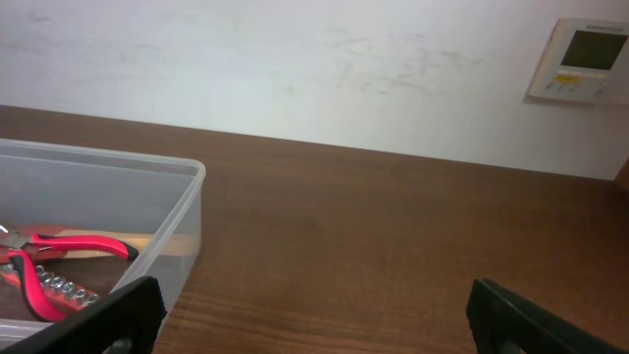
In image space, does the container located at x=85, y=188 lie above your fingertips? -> yes
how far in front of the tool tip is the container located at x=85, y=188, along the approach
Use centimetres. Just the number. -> 21.4
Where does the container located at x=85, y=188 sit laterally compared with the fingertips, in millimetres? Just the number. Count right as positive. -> -231
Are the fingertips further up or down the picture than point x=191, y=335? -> up
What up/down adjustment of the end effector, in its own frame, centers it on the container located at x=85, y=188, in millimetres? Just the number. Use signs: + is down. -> 74
